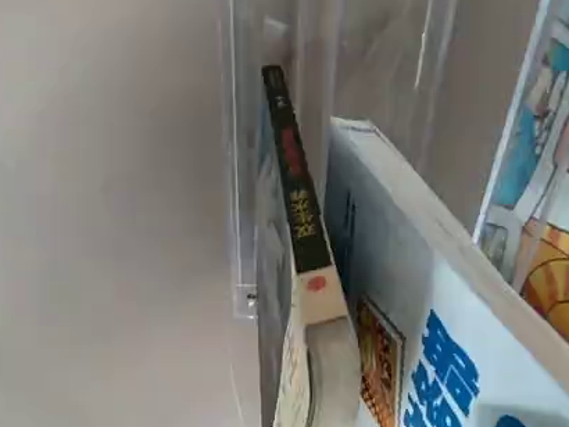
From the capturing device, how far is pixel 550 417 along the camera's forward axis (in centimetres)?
11.0

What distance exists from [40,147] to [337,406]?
0.29m

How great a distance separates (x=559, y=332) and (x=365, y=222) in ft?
0.29

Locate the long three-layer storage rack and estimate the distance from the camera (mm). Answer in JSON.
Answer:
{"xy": [247, 136], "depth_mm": 343}

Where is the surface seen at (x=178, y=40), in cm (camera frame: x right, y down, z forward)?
(-5.9, -9.6, 31.5)

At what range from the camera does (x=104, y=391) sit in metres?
0.50

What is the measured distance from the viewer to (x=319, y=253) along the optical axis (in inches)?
6.55

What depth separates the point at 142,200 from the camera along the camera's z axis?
37.6cm

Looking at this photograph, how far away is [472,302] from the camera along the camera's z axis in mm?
136

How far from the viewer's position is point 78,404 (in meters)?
0.51

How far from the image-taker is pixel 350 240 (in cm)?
22.3

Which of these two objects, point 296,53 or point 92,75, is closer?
point 296,53

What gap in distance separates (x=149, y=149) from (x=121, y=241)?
8.2cm

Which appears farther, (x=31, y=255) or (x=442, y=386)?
(x=31, y=255)

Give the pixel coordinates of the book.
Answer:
[293,341]

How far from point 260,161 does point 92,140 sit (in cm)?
10.8

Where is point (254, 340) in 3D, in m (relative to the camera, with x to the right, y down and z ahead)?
(-0.025, 0.106, 0.444)

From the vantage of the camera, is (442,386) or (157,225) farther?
(157,225)

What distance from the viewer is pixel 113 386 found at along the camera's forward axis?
49.1 cm
